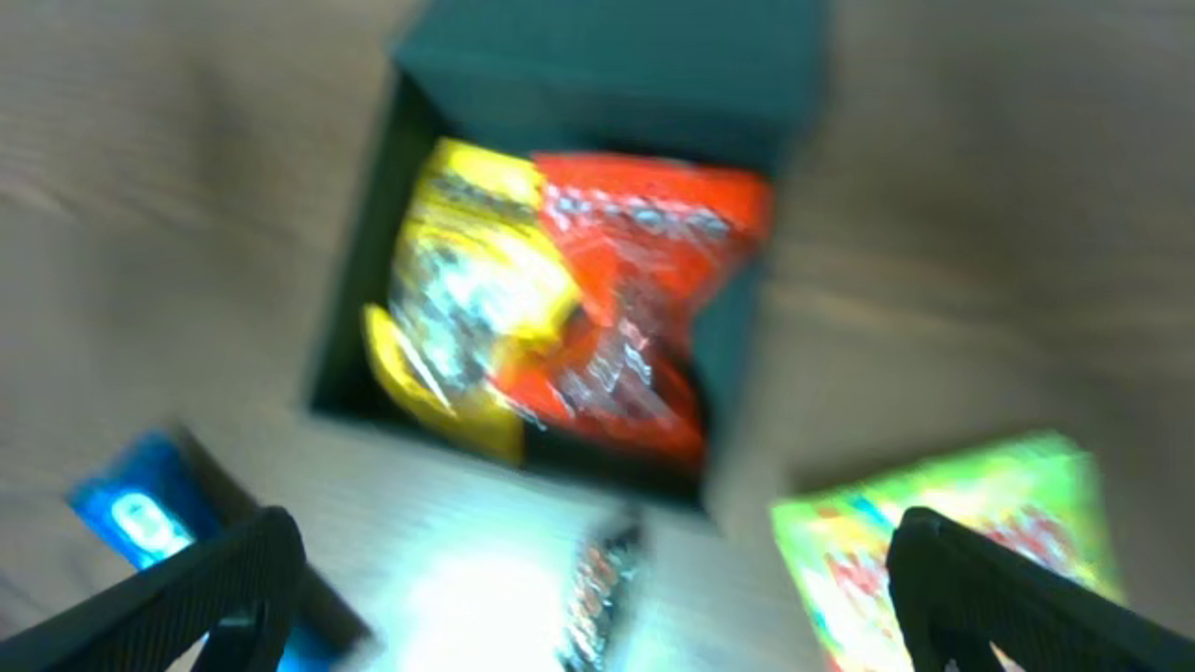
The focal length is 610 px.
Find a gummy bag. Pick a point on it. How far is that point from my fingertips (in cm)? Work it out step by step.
Where the fingertips would meet: at (590, 555), depth ≈ 9.5 cm
Gummy bag: at (482, 290), depth ≈ 31.3 cm
Forward = object depth − fingertip depth = 31.3 − 9.5 = 21.8 cm
Right of the fingertips ≈ -5.6 cm
Down from the fingertips ≈ -5.7 cm
Total distance = √(forward² + right² + down²) = √(21.8² + (-5.6)² + (-5.7)²) = 23.2 cm
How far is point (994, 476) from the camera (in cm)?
28.8
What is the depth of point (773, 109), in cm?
26.4
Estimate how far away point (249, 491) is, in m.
0.363
